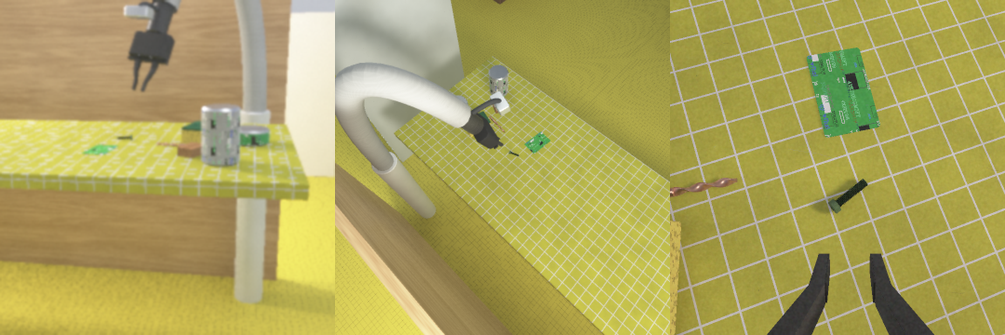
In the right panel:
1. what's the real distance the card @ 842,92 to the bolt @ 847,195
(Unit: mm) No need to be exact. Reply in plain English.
The distance of the card @ 842,92 from the bolt @ 847,195 is about 101 mm.
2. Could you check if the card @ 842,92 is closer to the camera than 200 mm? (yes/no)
No.
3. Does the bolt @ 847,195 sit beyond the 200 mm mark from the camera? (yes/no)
Yes.
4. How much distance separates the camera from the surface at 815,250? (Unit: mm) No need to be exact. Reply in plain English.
The camera sees the surface at 815,250 at a depth of 268 mm.
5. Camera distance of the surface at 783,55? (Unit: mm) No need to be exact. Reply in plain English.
In camera coordinates, the surface at 783,55 has a depth of 307 mm.
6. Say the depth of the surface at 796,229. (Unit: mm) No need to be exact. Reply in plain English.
The camera is separated from the surface at 796,229 by 271 mm.
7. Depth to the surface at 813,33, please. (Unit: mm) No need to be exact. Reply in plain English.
Seen from the camera, the surface at 813,33 lies at a depth of 314 mm.
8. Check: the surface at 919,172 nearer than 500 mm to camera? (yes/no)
Yes.
